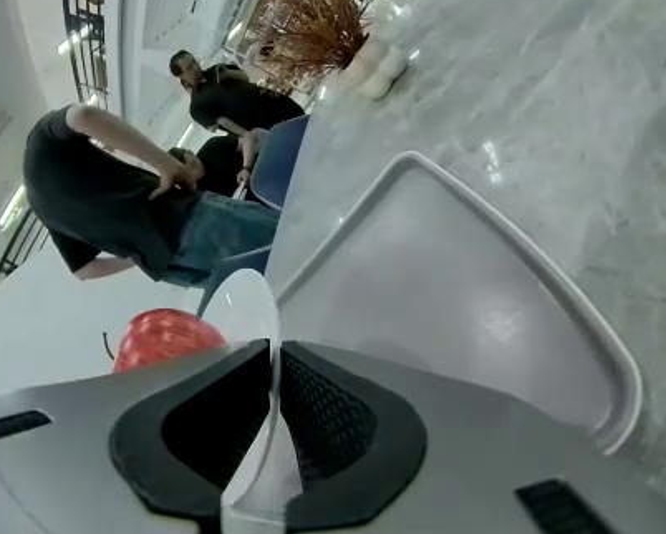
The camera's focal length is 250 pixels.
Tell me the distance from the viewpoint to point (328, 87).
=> Approx. 24.6 inches.
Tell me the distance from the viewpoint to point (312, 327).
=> Approx. 11.5 inches.
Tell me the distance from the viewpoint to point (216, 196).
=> Approx. 27.0 inches.
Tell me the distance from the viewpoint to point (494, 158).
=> Approx. 7.4 inches.
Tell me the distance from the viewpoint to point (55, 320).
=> Approx. 63.7 inches.
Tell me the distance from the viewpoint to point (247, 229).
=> Approx. 27.8 inches.
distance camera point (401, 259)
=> Approx. 8.8 inches.
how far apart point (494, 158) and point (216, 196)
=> Approx. 28.0 inches.
